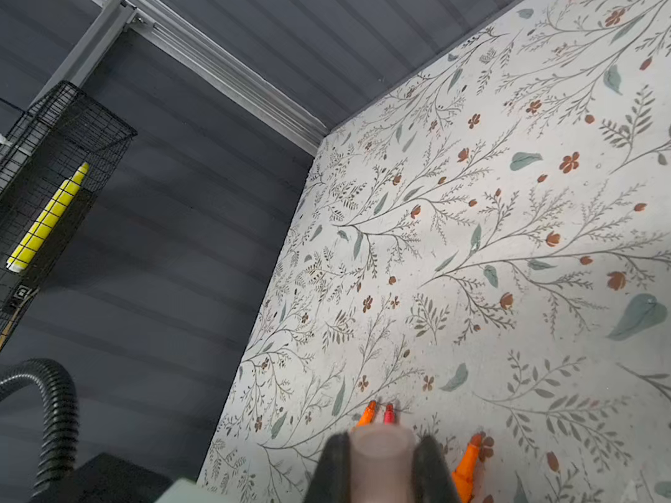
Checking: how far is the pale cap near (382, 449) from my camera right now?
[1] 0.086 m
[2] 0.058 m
1

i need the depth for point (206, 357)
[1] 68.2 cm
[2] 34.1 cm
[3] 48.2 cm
1

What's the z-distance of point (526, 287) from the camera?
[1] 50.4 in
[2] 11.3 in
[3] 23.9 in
2

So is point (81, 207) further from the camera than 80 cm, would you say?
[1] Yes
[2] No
2

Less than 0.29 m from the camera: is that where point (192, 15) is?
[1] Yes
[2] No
2

